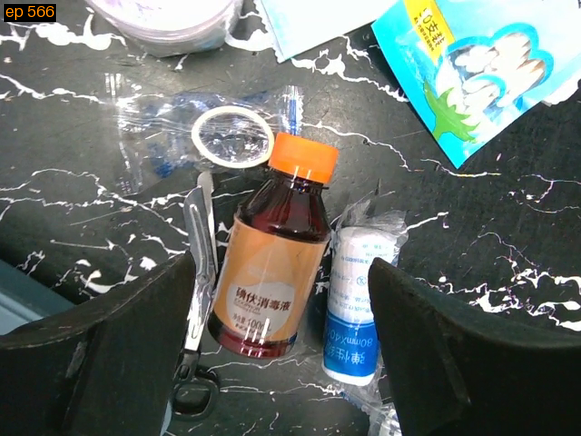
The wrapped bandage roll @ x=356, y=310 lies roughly two inches from the fingertips.
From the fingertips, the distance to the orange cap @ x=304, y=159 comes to two inches.
